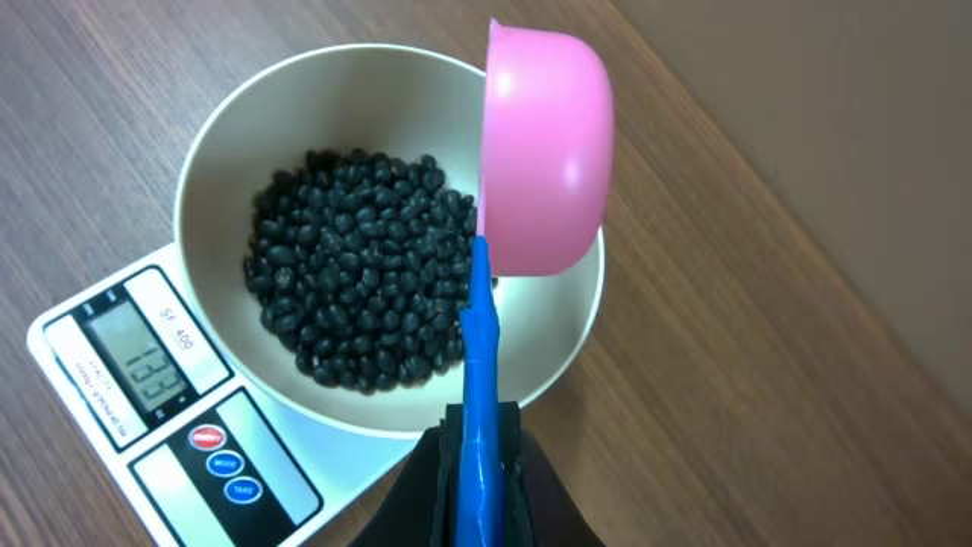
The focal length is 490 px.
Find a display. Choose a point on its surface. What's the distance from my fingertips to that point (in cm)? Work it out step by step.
Where the fingertips would meet: pixel (479, 453), depth ≈ 9.5 cm
Display: pixel (143, 363), depth ≈ 22.2 cm
Forward = object depth - fingertip depth = 22.2 - 9.5 = 12.7 cm
Right of the fingertips ≈ -15.4 cm
Down from the fingertips ≈ 0.7 cm
Straight-line distance = √(forward² + right² + down²) = √(12.7² + (-15.4)² + 0.7²) = 20.0 cm
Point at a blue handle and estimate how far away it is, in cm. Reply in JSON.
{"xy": [480, 473], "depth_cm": 7.2}
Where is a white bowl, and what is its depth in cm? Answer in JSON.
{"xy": [375, 98], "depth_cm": 23.5}
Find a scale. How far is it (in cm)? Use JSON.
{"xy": [237, 473], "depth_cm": 21.8}
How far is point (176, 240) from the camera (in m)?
0.163
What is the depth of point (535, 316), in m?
0.239
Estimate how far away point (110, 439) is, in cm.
21.1
